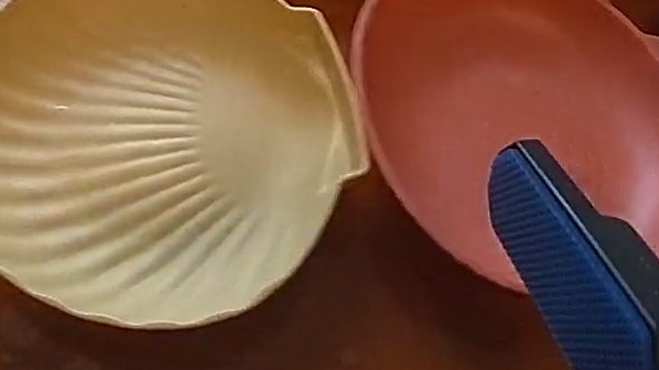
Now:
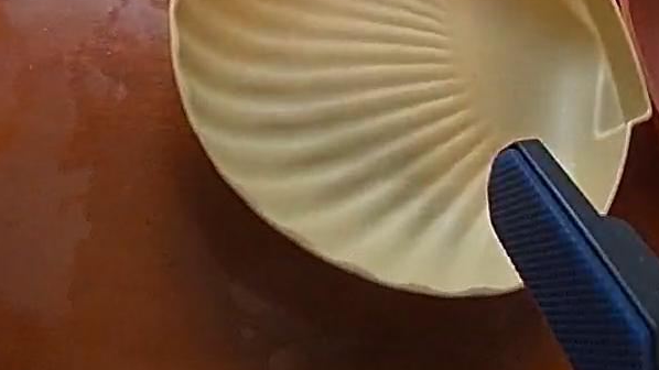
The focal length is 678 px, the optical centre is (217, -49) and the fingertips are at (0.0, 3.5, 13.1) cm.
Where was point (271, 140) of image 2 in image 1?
[22, 212]
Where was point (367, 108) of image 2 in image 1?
[113, 179]
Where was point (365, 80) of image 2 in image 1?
[113, 156]
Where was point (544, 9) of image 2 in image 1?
[288, 79]
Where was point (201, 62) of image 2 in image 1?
out of view
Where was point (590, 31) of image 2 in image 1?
[328, 96]
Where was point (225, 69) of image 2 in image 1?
out of view
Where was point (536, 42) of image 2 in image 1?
[276, 109]
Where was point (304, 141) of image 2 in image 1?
[52, 211]
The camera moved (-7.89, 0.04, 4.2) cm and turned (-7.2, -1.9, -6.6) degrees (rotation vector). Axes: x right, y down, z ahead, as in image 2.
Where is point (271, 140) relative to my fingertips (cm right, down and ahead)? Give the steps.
Same point in image 1: (22, 212)
Lens distortion: too large to triangulate
Depth by eye ~ 17.4 cm
Right of the camera ~ 1.4 cm
Down from the camera ~ 5.0 cm
Offset = (right, down, depth) - fingertips = (1.4, 5.0, 17.4) - (0.0, 3.5, 13.1) = (1.4, 1.5, 4.3) cm
Between the fingers? no
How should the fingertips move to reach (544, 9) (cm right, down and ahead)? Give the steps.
Same point in image 1: (288, 79)
Lens distortion: too large to triangulate
Depth by eye ~ 20.8 cm
Right of the camera ~ 11.0 cm
Down from the camera ~ 1.9 cm
Offset = (right, down, depth) - fingertips = (11.0, 1.9, 20.8) - (0.0, 3.5, 13.1) = (11.0, -1.6, 7.7) cm
Between the fingers? no
